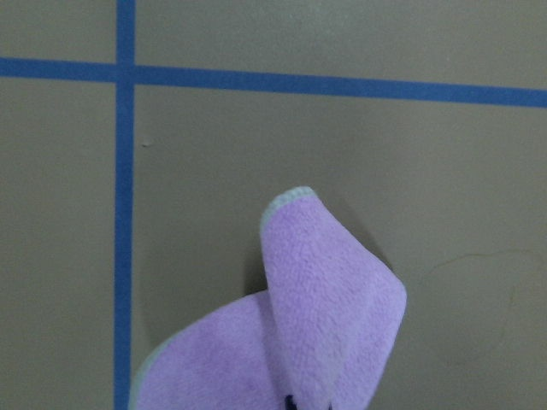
<question>What's the depth to the spot at x=475, y=137?</question>
<answer>about 9.0 in</answer>
<question>Please identify which of the spot at x=300, y=324 and the spot at x=497, y=382 is nearest the camera.</question>
<answer>the spot at x=300, y=324</answer>
<question>How far is the spot at x=295, y=76 to the spot at x=495, y=267?</question>
<answer>about 6.5 in</answer>
<question>Can you tell how far the spot at x=321, y=26 is from the camera?</question>
<answer>about 8.6 in</answer>
<question>Give me the depth of the spot at x=449, y=342.</question>
<answer>about 9.6 in</answer>
